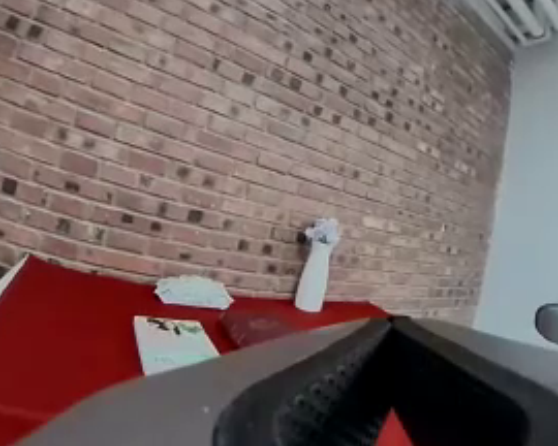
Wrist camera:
the spot at [548, 44] vs the spot at [230, 133] nearer camera:
The spot at [230, 133]
measured depth of the spot at [416, 85]:
126 centimeters
camera depth of the spot at [399, 207]:
132 centimeters
